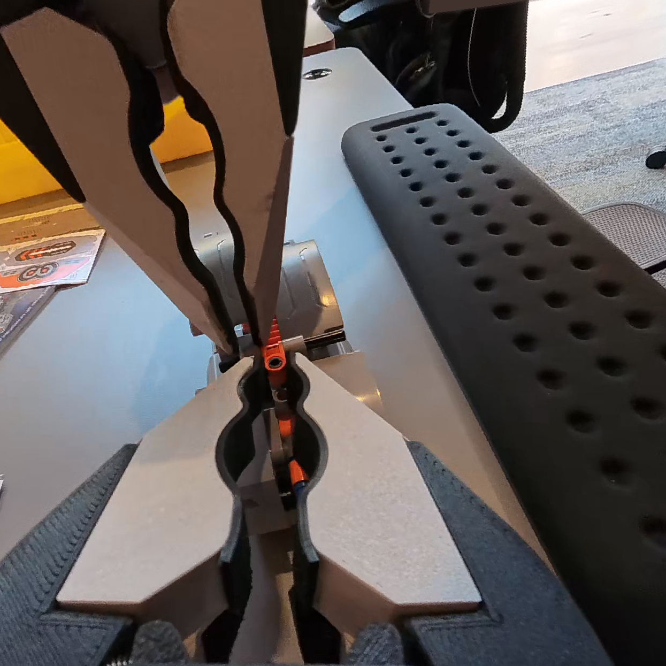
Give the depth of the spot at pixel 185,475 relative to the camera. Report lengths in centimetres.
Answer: 8.0
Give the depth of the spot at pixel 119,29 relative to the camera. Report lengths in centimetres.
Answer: 13.6
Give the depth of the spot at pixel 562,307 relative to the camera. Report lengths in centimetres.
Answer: 22.1
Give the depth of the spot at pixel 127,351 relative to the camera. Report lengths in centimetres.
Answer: 25.3
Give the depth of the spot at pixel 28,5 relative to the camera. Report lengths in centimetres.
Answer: 10.9
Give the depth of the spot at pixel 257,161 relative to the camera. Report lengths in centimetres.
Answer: 13.0
